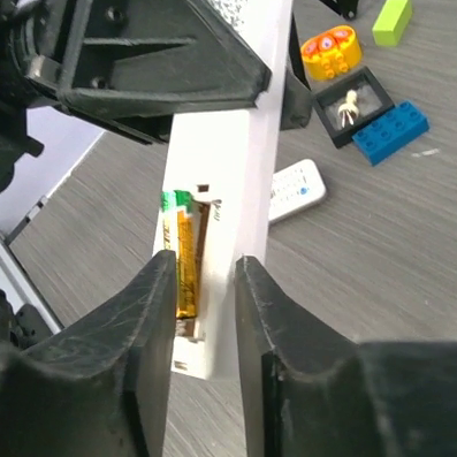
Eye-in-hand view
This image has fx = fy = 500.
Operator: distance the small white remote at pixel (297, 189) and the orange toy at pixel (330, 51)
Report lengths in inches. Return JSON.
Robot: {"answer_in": 6.8}
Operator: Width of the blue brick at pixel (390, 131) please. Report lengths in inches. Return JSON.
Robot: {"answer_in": 1.4}
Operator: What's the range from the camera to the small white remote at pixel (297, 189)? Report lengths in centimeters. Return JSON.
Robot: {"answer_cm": 49.0}
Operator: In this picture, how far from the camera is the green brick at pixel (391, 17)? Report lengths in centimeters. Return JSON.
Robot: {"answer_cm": 54.2}
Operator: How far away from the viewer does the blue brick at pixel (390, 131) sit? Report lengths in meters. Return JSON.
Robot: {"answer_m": 0.474}
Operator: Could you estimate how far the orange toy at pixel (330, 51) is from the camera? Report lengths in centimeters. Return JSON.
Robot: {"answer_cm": 55.1}
